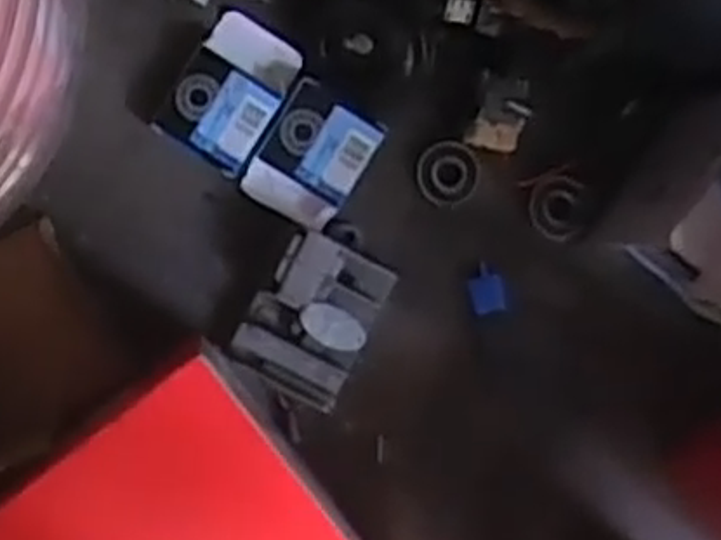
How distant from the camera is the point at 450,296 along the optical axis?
1.903ft

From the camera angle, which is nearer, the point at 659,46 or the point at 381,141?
the point at 659,46

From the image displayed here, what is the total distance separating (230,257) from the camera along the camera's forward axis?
574 millimetres

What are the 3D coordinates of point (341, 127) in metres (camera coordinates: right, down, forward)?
(-0.010, -0.069, 0.563)

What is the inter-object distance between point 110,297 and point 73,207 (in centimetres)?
4.8

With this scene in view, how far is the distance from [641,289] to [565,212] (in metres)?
0.054

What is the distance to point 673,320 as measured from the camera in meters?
0.593

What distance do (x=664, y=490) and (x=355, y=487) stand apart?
0.518ft

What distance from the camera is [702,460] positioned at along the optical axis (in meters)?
0.590

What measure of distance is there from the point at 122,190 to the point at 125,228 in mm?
19

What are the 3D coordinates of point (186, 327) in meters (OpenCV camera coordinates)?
(-0.086, 0.029, 0.570)

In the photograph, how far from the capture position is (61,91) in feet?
1.619

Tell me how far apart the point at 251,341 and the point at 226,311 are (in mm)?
19

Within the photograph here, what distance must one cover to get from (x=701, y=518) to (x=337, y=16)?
30.8 cm

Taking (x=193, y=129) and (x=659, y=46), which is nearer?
(x=659, y=46)

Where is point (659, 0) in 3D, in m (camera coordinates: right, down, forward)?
(0.120, -0.109, 0.478)

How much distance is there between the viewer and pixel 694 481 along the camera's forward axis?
23.33 inches

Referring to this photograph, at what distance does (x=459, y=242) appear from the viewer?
0.579m

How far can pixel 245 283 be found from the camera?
573 millimetres

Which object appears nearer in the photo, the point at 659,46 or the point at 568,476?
the point at 659,46

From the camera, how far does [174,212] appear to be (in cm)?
57.0
